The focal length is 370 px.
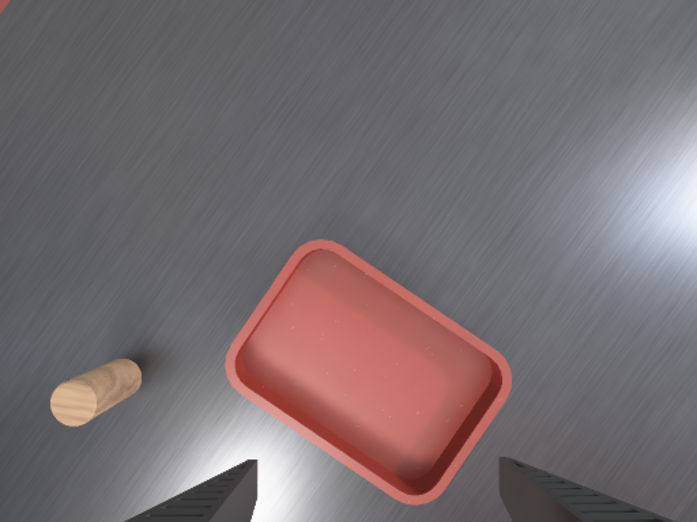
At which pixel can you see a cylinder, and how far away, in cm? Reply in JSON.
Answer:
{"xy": [94, 392], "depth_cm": 22.2}

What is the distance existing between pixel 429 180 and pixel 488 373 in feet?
0.473

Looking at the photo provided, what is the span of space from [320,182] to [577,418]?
9.88 inches

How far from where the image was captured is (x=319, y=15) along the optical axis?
0.883ft

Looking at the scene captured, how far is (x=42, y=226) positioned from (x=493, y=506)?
1.256 ft

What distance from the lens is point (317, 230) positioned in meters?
0.269

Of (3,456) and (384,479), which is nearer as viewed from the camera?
(384,479)

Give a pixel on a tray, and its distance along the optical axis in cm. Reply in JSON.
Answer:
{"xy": [368, 371], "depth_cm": 26.7}

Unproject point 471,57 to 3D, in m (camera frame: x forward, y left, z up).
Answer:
(0.269, -0.088, 0.146)

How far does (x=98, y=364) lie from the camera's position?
27.0 centimetres

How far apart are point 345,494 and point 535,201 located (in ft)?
0.825

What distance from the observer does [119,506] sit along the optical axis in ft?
0.888

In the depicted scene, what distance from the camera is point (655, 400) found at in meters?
0.269

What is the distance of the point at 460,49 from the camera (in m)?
0.269

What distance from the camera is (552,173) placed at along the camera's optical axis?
269 mm

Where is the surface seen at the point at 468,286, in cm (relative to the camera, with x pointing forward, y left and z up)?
(26.9, -8.7, -1.8)

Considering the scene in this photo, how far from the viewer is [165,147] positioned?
27.0 cm
